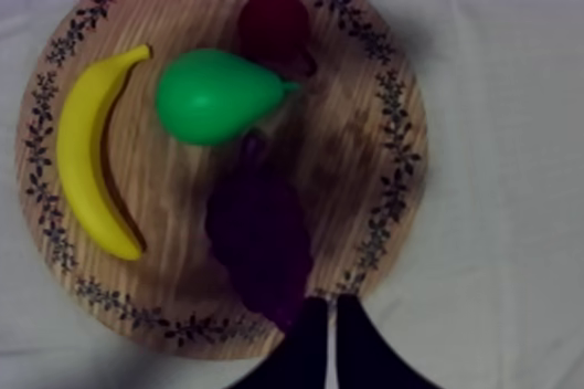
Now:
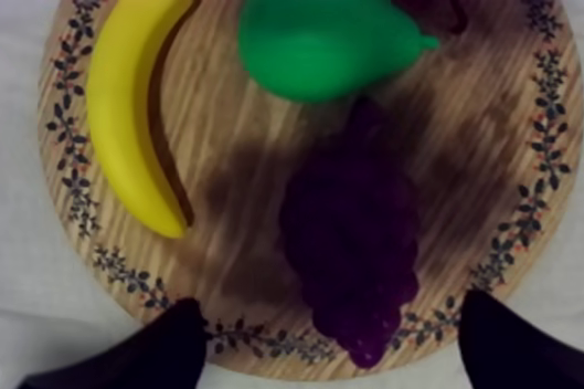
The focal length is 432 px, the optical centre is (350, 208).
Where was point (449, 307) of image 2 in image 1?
[347, 279]
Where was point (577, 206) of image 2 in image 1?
[437, 184]
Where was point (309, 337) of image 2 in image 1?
[246, 321]
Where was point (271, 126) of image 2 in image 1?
[190, 167]
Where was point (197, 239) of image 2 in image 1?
[151, 259]
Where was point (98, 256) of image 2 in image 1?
[79, 286]
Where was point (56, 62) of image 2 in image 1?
[27, 142]
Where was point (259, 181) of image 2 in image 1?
[189, 209]
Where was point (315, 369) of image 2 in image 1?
[256, 346]
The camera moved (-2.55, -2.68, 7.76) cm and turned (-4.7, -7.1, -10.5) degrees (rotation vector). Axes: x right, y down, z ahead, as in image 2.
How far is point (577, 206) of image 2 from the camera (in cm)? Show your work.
Match in image 1: (437, 184)
Lens distortion: too large to triangulate
Estimated depth ≈ 23.0 cm
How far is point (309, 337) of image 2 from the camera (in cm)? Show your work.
Match in image 1: (246, 321)
Lens distortion: small
Without the rotation = (246, 321) rotated by (4.7, 7.1, 10.5) degrees = (287, 267)
Shift in y = 267 - 337 = -70 px
Pixels from centre = 267 - 208 = 59 px
Depth = (focal length · move down - pixels from centre · move ahead) / shift = (432 · (-2.68) - 59 · 7.76) / (-70) = (-1157.76 - 457.84) / (-70) = -1615.6 / (-70) = 23.1 cm
